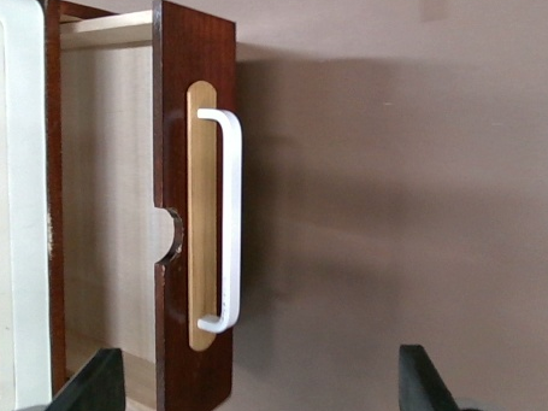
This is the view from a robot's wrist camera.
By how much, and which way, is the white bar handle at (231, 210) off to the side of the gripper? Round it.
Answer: Left: 0.03 m
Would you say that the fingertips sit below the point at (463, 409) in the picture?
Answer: No
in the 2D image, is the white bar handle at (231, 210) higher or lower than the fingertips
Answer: Higher
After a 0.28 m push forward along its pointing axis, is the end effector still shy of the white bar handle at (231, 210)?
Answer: No
